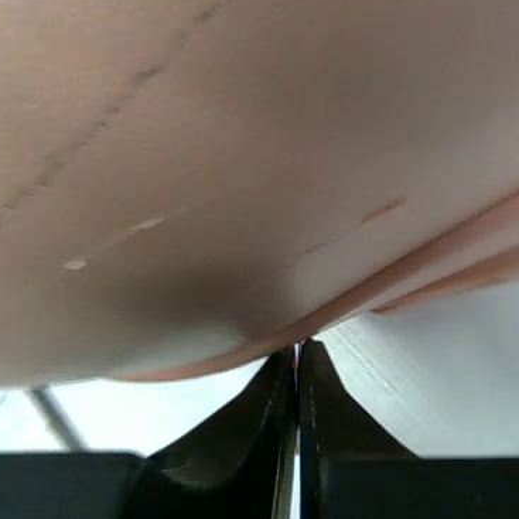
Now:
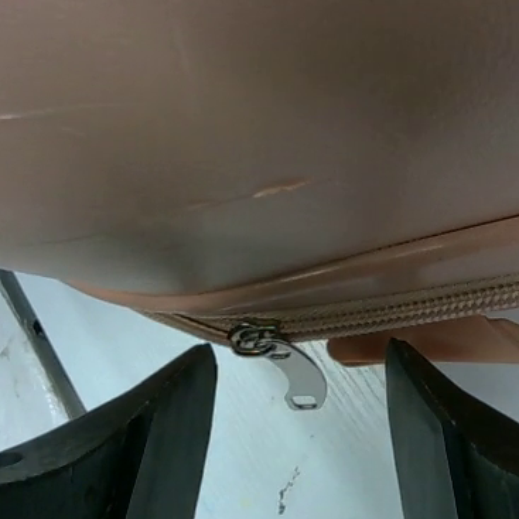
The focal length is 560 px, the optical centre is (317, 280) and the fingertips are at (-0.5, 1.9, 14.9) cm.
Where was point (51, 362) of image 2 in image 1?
[52, 408]
